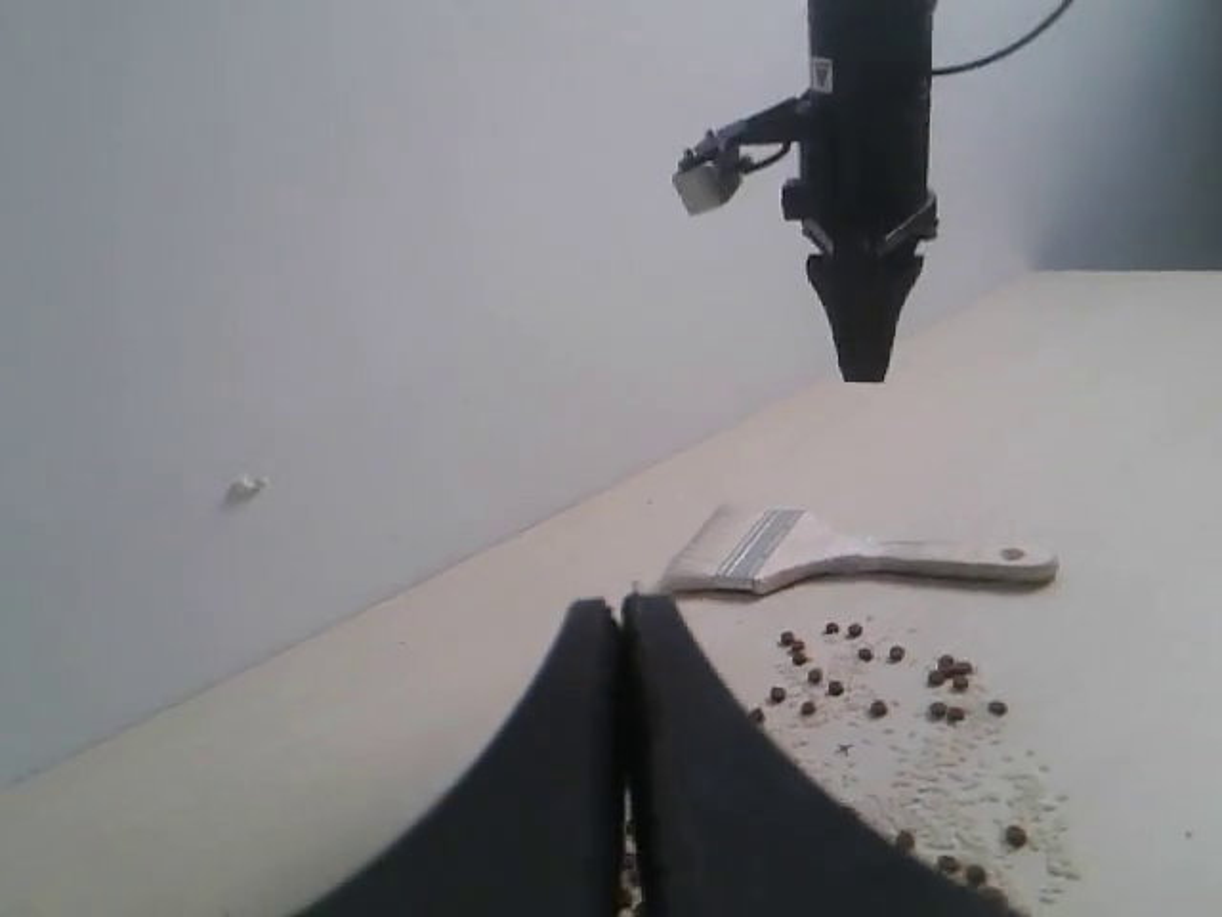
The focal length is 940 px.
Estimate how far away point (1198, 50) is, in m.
1.141
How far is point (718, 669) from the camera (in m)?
0.528
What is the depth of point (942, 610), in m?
0.526
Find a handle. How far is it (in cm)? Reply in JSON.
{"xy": [919, 558], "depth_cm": 56.6}
